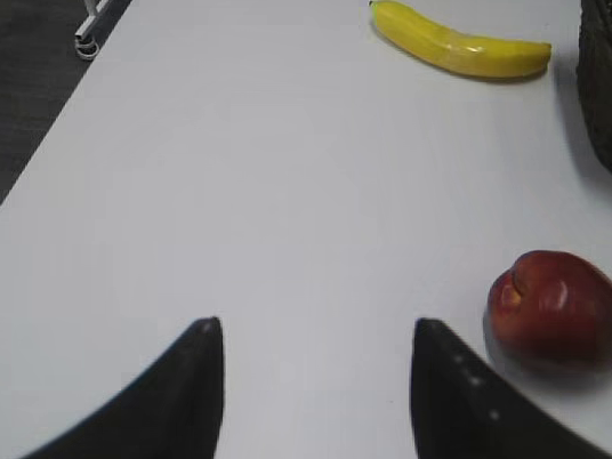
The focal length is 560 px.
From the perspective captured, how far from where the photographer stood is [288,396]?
0.354 metres

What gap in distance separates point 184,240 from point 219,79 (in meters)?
0.190

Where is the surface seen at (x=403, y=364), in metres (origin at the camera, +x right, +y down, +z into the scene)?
(0.064, 0.088, 0.369)

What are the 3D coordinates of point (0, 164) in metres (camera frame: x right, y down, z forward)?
(-0.747, -0.158, 1.379)

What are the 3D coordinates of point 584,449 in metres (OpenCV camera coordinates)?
(0.036, 0.028, 0.074)

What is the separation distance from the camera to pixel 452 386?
0.299 ft

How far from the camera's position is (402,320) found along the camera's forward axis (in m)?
0.388

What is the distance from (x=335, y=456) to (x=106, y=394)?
0.145m

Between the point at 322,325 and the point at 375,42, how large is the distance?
32.7 cm

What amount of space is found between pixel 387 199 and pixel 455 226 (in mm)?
57

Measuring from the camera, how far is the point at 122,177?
458 millimetres

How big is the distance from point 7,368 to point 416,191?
12.53 inches

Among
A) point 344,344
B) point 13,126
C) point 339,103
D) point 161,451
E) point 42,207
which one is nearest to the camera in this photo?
point 161,451

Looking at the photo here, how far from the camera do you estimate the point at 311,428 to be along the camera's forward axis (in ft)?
1.127

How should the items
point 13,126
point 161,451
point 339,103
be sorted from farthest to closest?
point 13,126 → point 339,103 → point 161,451

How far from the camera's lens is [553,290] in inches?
13.01

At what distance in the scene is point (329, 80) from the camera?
53.8 cm

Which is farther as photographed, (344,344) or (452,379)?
(344,344)

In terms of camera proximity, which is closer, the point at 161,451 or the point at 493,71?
the point at 161,451

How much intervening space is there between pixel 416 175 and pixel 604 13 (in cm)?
20.2

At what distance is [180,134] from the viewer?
489 millimetres

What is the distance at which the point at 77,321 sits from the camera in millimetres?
381

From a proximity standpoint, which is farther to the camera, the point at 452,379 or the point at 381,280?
the point at 381,280
